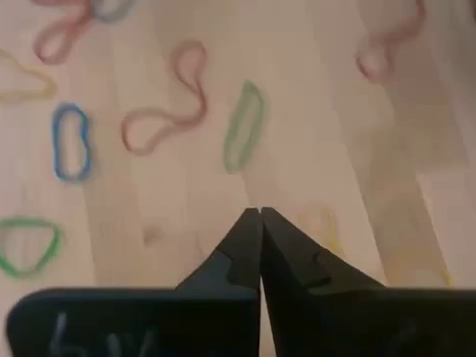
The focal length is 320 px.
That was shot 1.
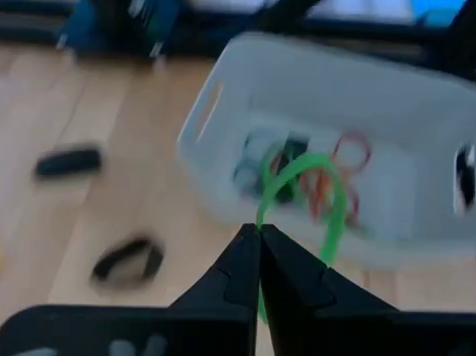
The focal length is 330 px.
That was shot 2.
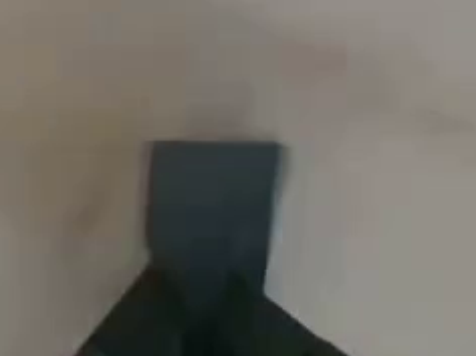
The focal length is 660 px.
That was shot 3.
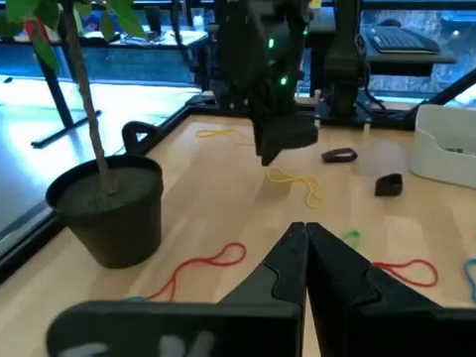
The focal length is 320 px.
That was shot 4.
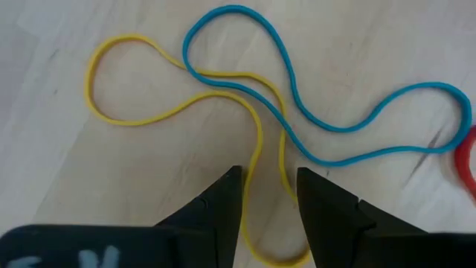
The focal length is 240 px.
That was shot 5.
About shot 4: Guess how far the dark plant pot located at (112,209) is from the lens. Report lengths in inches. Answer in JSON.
{"value_in": 12.8}

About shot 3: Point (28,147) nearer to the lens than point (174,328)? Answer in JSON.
{"value": false}

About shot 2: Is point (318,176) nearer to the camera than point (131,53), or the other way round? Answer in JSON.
{"value": "point (318,176)"}

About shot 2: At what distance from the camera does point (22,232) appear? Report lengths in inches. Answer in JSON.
{"value_in": 10.2}

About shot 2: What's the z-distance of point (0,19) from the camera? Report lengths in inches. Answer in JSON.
{"value_in": 15.0}

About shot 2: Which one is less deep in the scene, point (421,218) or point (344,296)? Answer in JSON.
{"value": "point (344,296)"}

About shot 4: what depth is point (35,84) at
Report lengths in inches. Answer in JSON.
{"value_in": 163.1}

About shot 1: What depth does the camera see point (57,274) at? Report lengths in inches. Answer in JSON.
{"value_in": 10.6}

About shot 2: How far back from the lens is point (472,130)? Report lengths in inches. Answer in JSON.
{"value_in": 9.7}

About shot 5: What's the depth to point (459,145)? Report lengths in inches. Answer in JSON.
{"value_in": 4.2}

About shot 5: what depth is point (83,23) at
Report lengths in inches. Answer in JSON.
{"value_in": 4.0}

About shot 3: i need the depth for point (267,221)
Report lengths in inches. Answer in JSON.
{"value_in": 4.5}

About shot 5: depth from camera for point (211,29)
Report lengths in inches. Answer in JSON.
{"value_in": 4.1}

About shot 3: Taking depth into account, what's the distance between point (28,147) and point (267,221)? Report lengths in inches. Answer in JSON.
{"value_in": 1.7}

